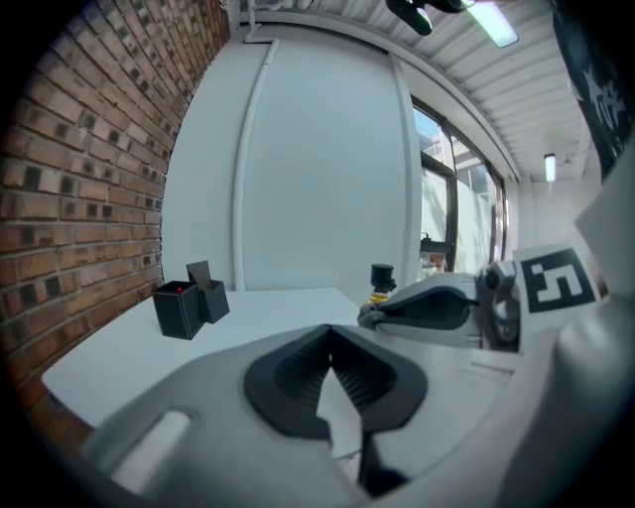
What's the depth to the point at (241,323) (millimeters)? 353 mm
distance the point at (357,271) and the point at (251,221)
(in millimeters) 554 mm
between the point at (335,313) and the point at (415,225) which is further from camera The point at (415,225)
